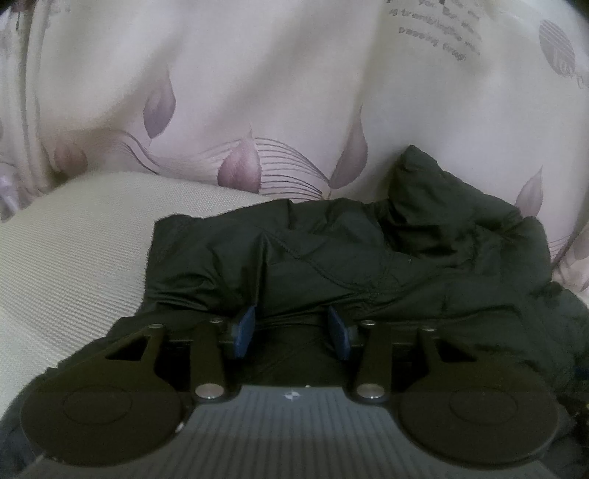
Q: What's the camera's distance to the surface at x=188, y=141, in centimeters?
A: About 31.7 cm.
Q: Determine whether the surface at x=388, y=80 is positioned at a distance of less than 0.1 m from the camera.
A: no
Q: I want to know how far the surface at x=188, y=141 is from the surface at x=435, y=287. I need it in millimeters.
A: ~319 mm
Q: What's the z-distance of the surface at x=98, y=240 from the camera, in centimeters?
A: It's 20.1 cm away.
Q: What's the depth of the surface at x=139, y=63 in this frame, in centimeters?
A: 24.6 cm, roughly.
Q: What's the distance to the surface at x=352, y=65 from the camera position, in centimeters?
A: The depth is 23.6 cm.
